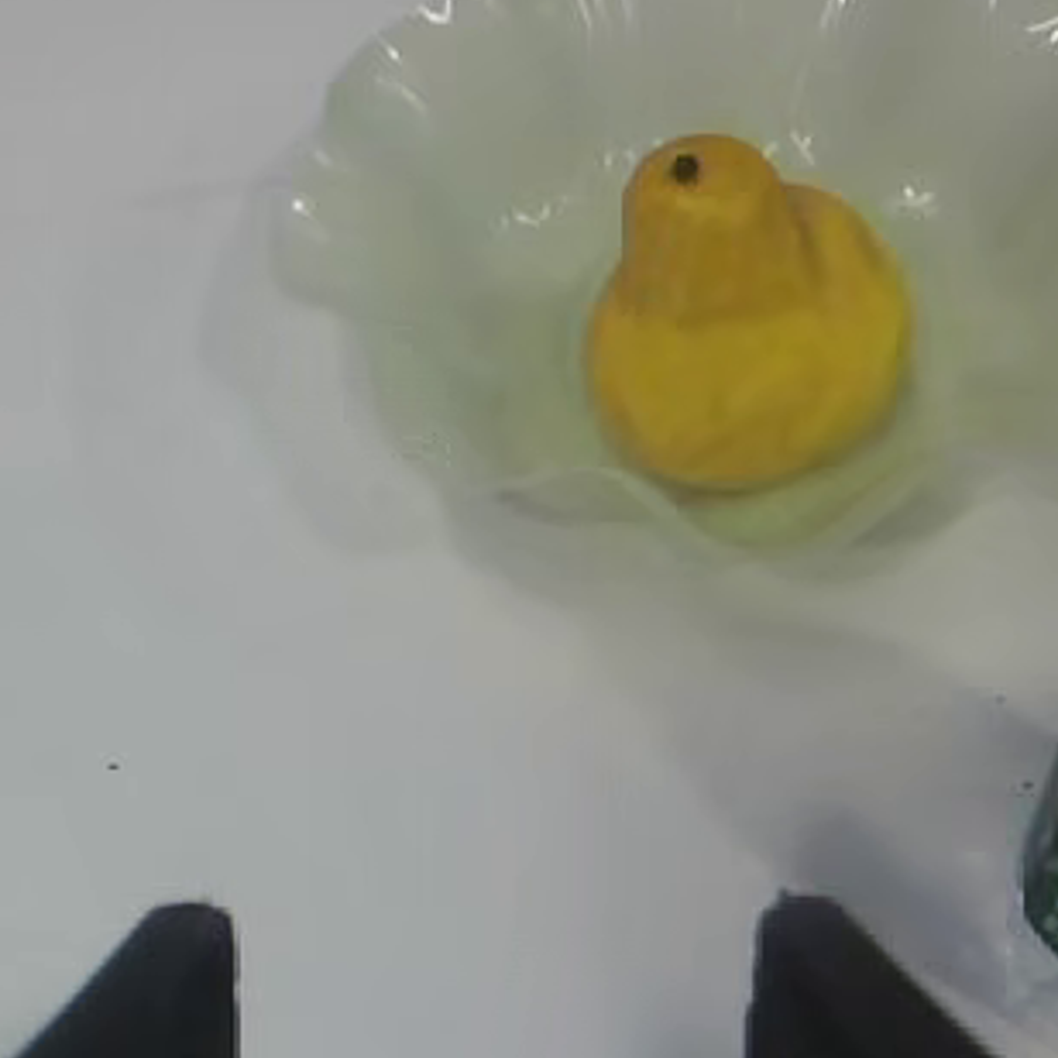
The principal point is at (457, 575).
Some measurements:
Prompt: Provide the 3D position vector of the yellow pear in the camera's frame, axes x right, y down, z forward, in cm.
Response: (6.2, -5.5, 36.4)

